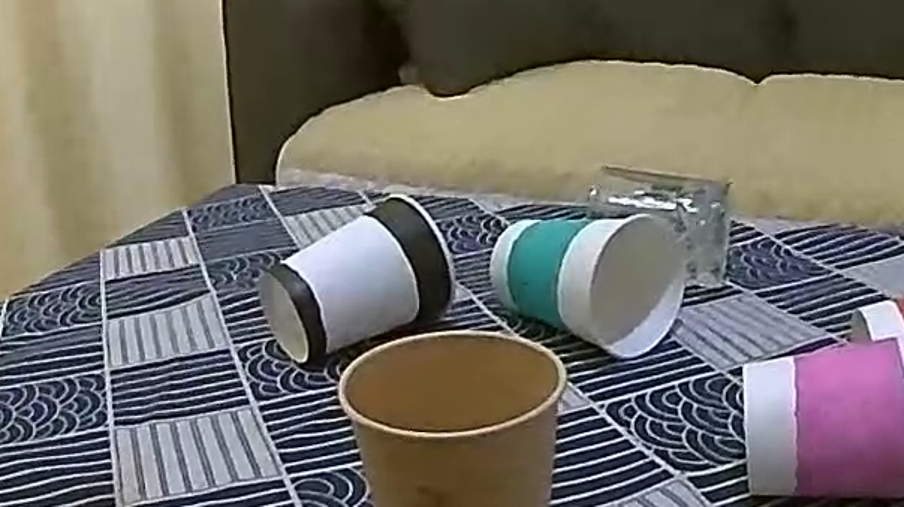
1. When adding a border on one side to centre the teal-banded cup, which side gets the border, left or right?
right
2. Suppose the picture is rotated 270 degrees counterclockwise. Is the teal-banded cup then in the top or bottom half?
bottom
